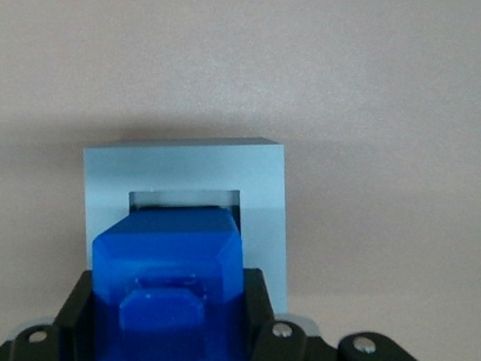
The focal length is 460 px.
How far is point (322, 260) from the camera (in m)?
0.281
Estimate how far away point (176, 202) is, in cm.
19.6
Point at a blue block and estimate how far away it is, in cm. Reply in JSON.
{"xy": [168, 265], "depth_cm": 13.1}
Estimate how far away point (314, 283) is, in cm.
28.1
